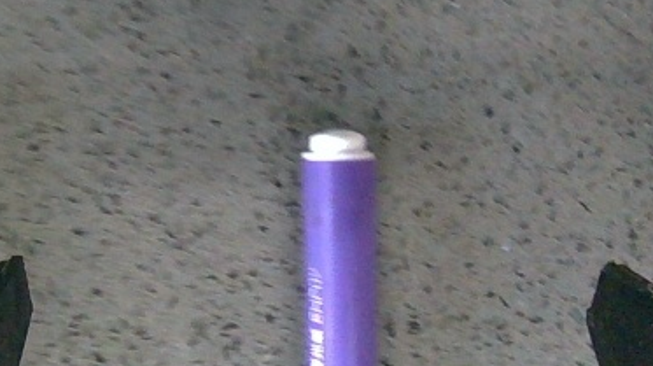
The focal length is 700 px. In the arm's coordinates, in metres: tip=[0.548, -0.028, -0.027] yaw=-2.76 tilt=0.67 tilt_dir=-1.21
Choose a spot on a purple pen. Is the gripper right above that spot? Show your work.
Purple pen: at (337, 177)
Where the gripper would land: (271, 273)
Error right in the image ≈ 0.011 m
Error up in the image ≈ 0.020 m
Image right, in the arm's axes = (cos(yaw), sin(yaw)) = (cos(-2.76), sin(-2.76)) = (-0.928, -0.372)
Image up, in the arm's axes = (-sin(yaw), cos(yaw)) = (0.372, -0.928)
Move = error right × image right + error up × image up = 0.011 × (-0.928, -0.372) + 0.020 × (0.372, -0.928) = (-0.003, -0.023) m
New position = tip + move = (0.548, -0.028) + (-0.003, -0.023) = (0.545, -0.051) m
Length of the move = √((-0.003)² + (-0.023)²) = 0.023 m
Lined up (within 0.02 m)? 0.023 ≥ 0.02, so no
